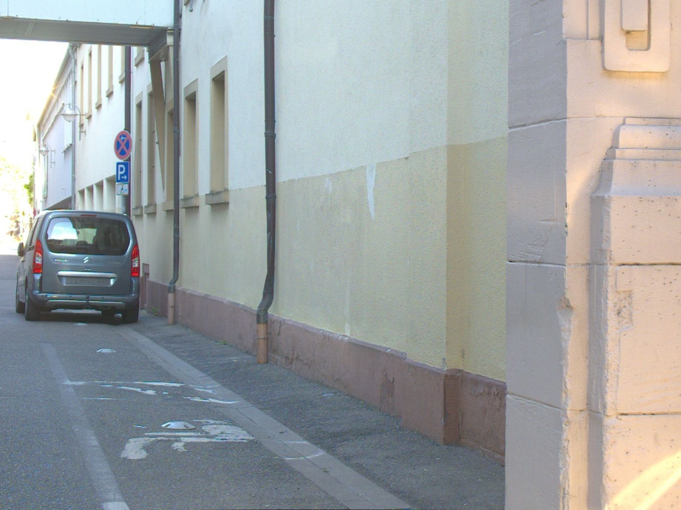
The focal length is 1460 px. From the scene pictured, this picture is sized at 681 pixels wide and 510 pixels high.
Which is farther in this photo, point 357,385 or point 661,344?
point 357,385

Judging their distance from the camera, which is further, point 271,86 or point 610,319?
point 271,86

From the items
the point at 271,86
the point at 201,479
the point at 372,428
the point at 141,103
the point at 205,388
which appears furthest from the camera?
the point at 141,103

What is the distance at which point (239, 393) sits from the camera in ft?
40.3

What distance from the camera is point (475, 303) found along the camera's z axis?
332 inches

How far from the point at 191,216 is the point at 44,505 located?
15.1 m

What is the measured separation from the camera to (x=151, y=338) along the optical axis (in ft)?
64.9

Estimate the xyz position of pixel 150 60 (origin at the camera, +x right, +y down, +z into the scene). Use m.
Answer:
(-3.78, -3.85, 28.85)

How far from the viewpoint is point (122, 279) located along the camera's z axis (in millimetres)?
22882

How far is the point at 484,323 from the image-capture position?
8.28 m

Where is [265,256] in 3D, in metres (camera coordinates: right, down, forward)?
(-0.80, 0.02, 15.60)

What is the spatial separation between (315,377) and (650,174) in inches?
376

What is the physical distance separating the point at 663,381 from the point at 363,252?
781 centimetres

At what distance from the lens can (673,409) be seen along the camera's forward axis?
3.38 m

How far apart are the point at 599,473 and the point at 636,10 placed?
3.54ft

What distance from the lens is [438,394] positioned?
8.74 metres

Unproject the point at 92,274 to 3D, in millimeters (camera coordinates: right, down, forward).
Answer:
(-3864, 298, 22674)

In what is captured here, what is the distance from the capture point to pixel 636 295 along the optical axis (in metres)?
3.38

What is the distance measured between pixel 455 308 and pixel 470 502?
68.8 inches

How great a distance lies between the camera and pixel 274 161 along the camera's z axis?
594 inches

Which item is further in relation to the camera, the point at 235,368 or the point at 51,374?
the point at 235,368

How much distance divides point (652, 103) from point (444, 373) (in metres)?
5.36

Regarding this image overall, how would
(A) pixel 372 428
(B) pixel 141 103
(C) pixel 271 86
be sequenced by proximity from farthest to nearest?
(B) pixel 141 103
(C) pixel 271 86
(A) pixel 372 428
